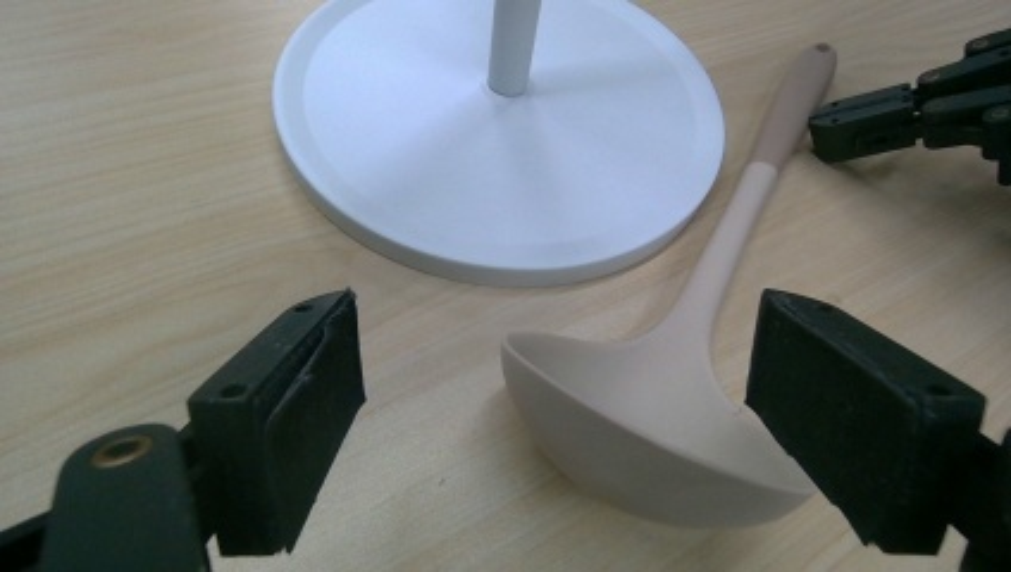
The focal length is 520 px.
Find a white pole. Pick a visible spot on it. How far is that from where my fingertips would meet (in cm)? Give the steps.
Where the fingertips would meet: at (549, 320), depth ≈ 11.4 cm
White pole: at (520, 39), depth ≈ 21.7 cm
Ahead = object depth − fingertip depth = 21.7 − 11.4 = 10.3 cm
Right of the fingertips ≈ -0.3 cm
Down from the fingertips ≈ -11.2 cm
Distance = √(ahead² + right² + down²) = √(10.3² + (-0.3)² + (-11.2)²) = 15.2 cm
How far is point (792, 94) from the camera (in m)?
0.263
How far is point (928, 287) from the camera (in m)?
0.225
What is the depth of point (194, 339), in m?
0.175
